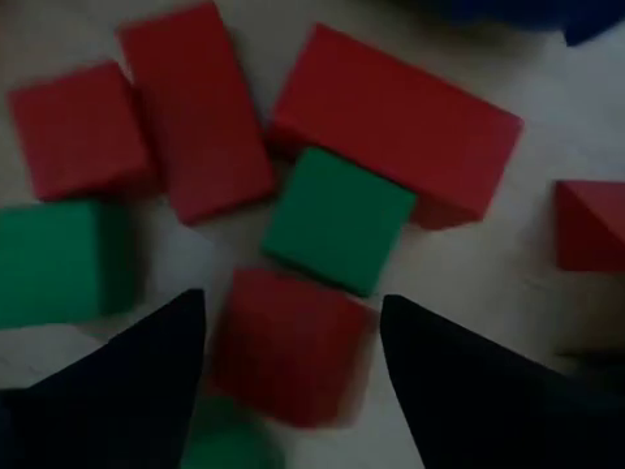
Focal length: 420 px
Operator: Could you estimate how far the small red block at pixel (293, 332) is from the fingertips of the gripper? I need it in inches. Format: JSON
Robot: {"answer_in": 0.4}
